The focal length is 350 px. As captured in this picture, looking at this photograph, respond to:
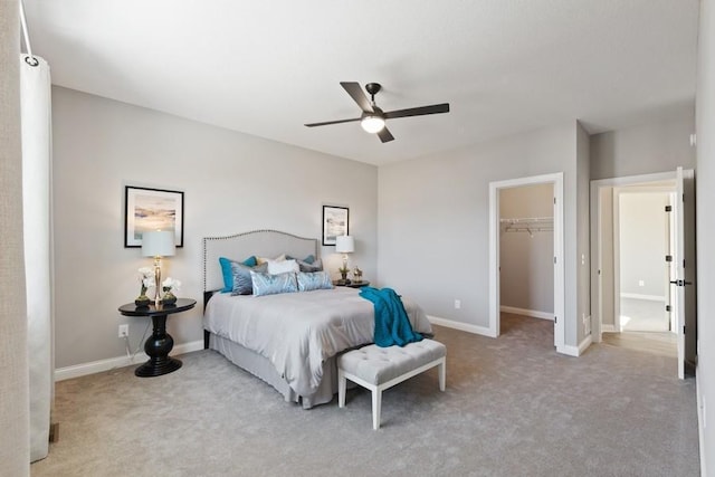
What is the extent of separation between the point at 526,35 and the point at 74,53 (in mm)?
3325

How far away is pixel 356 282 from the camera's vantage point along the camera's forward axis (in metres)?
5.35

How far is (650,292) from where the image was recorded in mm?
7133

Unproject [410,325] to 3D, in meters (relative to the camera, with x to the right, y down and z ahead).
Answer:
(0.49, 0.80, 3.21)

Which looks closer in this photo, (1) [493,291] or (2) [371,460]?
(2) [371,460]

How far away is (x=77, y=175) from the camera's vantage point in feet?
10.8

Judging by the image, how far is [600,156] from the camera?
4430 mm

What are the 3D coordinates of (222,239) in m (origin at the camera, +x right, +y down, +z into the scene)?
(-1.63, 0.01, 4.25)

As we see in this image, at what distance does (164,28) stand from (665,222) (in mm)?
8269

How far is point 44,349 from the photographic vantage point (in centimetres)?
210

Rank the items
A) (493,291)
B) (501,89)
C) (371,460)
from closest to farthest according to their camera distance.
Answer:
(371,460), (501,89), (493,291)

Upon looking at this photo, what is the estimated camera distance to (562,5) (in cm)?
211

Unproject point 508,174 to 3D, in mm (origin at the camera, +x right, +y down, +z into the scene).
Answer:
(1968, -828, 4566)

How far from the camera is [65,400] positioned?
9.15 ft

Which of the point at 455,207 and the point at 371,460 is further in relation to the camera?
the point at 455,207

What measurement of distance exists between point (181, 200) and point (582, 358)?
4.76 m

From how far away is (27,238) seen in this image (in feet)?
6.64

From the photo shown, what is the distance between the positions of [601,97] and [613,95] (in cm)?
10

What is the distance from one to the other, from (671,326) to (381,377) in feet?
15.8

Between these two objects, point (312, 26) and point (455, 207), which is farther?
point (455, 207)

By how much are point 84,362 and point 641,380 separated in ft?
17.0

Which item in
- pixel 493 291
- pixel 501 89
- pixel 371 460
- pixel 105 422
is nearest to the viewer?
pixel 371 460

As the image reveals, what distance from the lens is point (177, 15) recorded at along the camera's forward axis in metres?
2.23
